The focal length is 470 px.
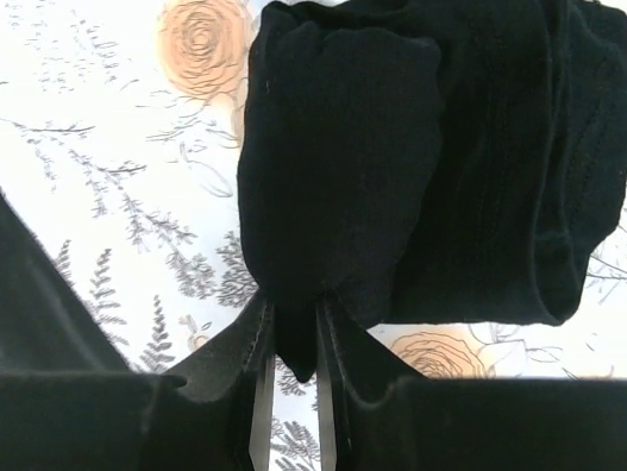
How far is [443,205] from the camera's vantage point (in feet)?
0.40

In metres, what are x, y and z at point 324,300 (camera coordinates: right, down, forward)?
(0.003, 0.017, 0.125)

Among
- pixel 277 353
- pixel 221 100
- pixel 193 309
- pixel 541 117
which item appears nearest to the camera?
pixel 541 117

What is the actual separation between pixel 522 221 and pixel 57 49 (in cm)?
17.9

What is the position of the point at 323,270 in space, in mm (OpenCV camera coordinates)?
(2, 9, 119)

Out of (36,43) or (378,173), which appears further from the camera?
(36,43)

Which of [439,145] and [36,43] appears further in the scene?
[36,43]

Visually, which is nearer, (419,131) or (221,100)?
(419,131)

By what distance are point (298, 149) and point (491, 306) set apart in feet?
0.22

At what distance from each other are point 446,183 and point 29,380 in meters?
0.10

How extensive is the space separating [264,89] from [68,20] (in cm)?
11.5

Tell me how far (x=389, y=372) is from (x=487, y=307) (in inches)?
2.36

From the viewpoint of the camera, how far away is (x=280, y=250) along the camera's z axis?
11.8 cm

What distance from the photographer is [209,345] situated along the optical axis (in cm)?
9.4

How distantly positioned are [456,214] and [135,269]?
13.2cm

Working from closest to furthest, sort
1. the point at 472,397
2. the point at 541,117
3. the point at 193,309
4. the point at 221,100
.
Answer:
the point at 472,397
the point at 541,117
the point at 221,100
the point at 193,309

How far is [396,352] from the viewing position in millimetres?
170

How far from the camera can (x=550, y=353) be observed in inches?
6.18

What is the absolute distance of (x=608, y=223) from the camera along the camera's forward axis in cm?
13.0

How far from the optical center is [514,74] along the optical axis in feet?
0.36

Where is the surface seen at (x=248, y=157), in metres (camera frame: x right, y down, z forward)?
(-0.016, -0.019, 0.116)

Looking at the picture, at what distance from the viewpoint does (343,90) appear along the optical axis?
0.353 ft

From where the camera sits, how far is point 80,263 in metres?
0.20
